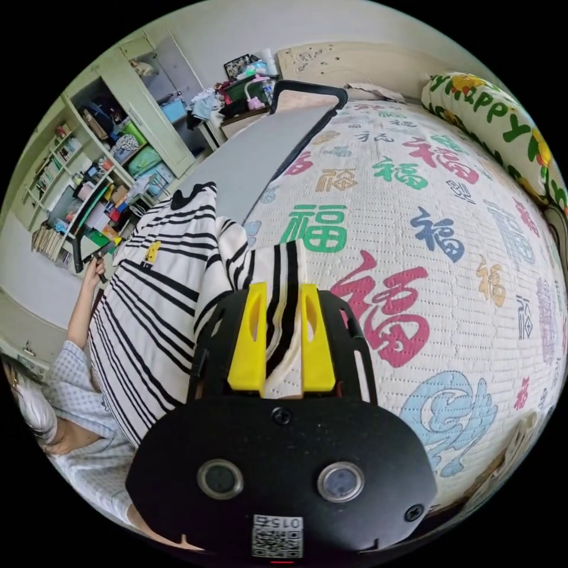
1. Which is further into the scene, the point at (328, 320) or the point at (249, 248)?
point at (249, 248)
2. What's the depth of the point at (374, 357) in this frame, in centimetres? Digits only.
14.5
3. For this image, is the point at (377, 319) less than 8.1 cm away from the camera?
No.
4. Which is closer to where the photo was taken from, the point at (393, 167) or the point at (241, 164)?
point at (393, 167)
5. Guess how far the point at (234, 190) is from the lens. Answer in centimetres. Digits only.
33.6
